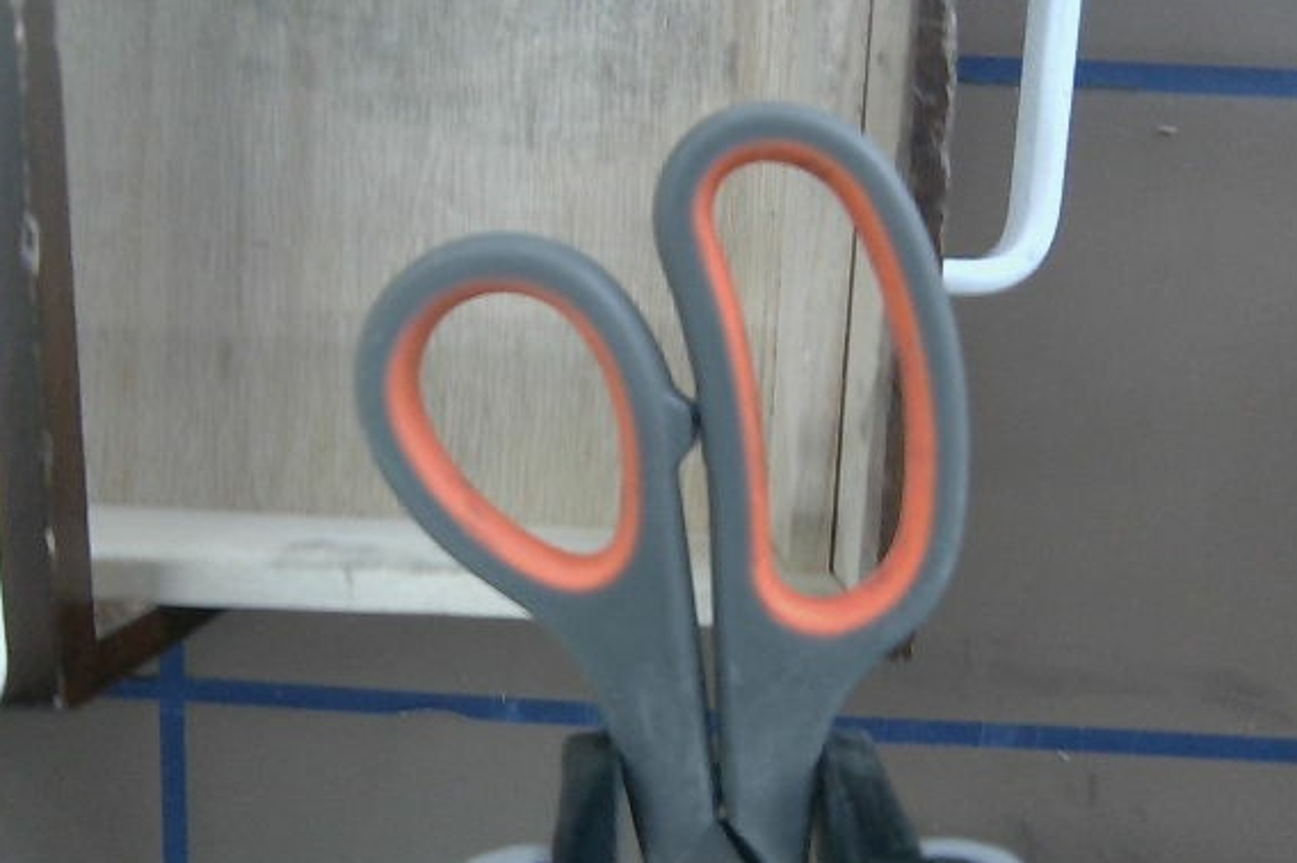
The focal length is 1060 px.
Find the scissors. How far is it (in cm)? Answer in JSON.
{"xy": [722, 813], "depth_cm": 14.9}
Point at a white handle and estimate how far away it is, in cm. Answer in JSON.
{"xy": [1033, 222], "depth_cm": 23.9}
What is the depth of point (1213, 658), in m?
0.397
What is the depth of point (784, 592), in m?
0.144
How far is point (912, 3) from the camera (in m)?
0.206
